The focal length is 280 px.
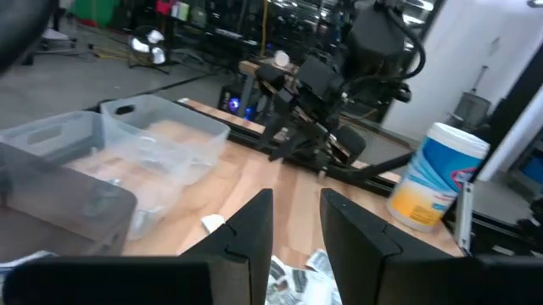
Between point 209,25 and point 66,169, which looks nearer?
point 66,169

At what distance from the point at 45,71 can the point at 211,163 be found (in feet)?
10.995

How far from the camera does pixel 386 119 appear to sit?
173.27 inches

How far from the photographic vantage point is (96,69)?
11.138 feet

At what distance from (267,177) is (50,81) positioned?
3.102 meters

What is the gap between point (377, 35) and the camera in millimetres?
309

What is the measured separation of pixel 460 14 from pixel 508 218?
2685mm

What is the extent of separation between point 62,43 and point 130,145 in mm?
4202

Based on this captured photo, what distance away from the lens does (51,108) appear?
7.274 feet

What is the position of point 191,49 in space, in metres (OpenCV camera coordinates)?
(-1.411, -1.817, 4.708)

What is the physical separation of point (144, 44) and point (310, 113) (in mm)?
4480

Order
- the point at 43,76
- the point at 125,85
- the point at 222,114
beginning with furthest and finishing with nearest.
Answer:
the point at 125,85
the point at 43,76
the point at 222,114

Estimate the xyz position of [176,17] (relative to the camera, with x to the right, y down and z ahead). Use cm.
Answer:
(-150.1, -214.6, 424.7)

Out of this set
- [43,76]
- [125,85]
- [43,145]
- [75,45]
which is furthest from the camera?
[75,45]

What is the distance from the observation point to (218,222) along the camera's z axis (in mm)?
415

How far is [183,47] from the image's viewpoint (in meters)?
4.722

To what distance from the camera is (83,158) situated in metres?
0.448

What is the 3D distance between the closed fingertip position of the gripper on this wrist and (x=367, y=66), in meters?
0.262

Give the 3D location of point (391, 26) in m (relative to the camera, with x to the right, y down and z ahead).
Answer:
(0.136, -0.148, 0.313)

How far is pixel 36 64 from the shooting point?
9.603 ft

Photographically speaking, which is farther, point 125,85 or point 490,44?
point 490,44

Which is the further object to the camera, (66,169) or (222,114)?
(222,114)

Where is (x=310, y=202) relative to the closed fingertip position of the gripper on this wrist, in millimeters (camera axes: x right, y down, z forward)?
(66, 76, 445)

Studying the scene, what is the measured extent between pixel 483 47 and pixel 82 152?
475.9cm

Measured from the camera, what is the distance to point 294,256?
15.83 inches

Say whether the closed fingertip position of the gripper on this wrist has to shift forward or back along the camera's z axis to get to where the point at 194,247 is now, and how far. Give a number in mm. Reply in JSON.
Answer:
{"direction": "back", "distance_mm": 47}

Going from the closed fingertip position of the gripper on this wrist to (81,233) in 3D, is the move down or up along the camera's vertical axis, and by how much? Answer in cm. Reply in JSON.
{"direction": "down", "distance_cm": 7.4}
